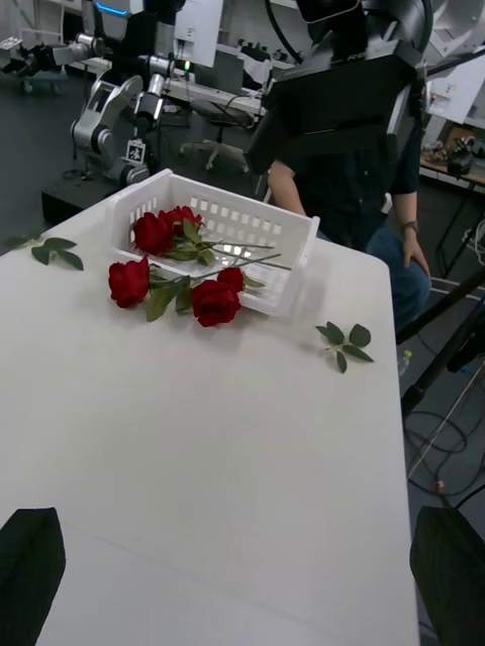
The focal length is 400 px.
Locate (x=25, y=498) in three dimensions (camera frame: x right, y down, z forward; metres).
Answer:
(-0.216, 0.177, 0.395)

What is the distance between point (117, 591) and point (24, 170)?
3.188m

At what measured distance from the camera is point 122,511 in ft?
1.332

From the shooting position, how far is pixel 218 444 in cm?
49.4

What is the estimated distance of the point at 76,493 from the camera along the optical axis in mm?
410

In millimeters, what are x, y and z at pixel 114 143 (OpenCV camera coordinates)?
(-652, -934, 2046)

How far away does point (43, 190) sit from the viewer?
2210 mm

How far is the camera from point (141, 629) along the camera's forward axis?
334mm

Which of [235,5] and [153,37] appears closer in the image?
[153,37]

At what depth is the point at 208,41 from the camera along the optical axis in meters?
2.558

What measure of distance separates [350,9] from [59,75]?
228.54 inches

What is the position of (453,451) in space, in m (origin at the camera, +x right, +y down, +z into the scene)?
(0.851, 0.516, 1.572)

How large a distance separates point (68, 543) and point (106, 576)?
0.049 meters

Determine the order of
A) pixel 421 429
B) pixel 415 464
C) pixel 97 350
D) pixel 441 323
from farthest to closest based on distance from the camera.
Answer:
pixel 441 323, pixel 421 429, pixel 415 464, pixel 97 350

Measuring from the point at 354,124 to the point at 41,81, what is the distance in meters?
5.644

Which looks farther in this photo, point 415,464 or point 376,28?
point 415,464

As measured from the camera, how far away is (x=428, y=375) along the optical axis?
121.0 cm

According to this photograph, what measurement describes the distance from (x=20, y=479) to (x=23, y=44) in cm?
209.0

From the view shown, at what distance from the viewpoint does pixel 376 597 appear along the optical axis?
0.394 meters

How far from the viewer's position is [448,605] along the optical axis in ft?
0.286

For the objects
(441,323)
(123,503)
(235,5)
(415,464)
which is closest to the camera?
(123,503)

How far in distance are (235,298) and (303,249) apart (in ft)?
0.557

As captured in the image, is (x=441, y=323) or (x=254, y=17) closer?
(x=441, y=323)
